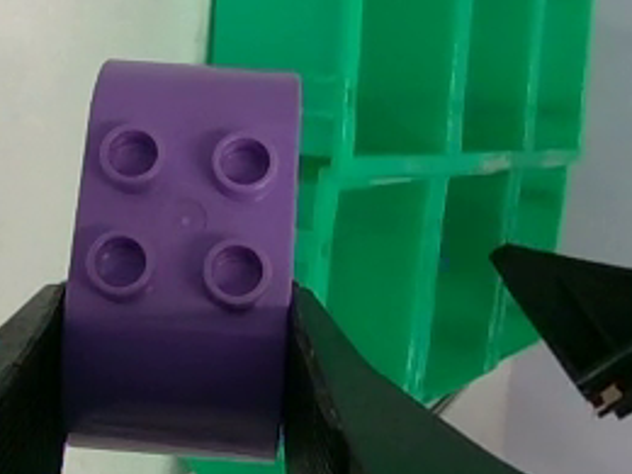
Query: Tell which is farther away: the purple lego near x=188, y=217 or the surface at x=215, y=61.
Result: The surface at x=215, y=61
Query: Is the surface at x=66, y=416 further away from the camera than the surface at x=567, y=426?
Result: Nope
Query: The surface at x=263, y=368 — depth?
Result: 12.9 cm
